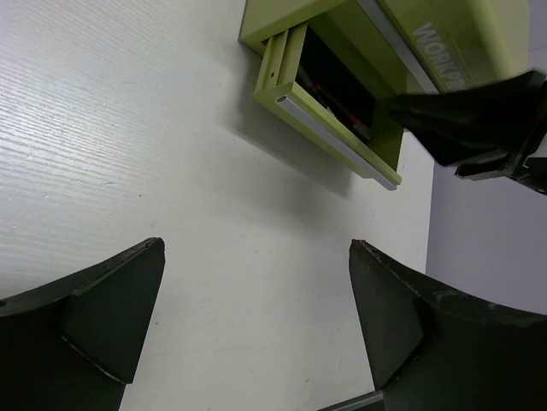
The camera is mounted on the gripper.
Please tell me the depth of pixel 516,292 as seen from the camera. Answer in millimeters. Looks like 652 mm.
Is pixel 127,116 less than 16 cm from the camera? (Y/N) N
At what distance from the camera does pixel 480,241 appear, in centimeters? 71.3 cm.
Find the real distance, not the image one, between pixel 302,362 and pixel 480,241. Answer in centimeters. 51.8 cm or so.
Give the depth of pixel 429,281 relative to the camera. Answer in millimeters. Approximately 95 mm.
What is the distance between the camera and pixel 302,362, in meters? Estimated at 0.427 m.
